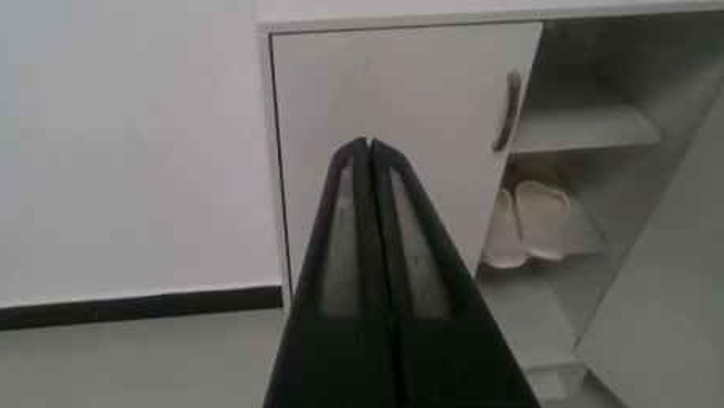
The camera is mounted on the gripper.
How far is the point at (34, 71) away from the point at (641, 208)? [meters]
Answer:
0.836 m
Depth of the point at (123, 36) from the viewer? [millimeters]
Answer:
658 mm
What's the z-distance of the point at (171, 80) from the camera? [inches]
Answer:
28.0 in
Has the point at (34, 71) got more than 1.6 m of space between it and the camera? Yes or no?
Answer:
No
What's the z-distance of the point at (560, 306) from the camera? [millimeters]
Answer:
968 mm
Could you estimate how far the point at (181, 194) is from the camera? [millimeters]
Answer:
851 mm
